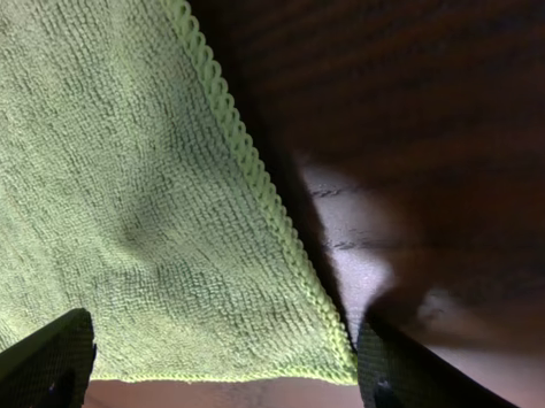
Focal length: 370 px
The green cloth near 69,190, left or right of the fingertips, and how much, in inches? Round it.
2 in to the left to line up with the green cloth near 69,190.
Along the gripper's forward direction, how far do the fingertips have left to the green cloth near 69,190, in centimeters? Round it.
3 cm more.
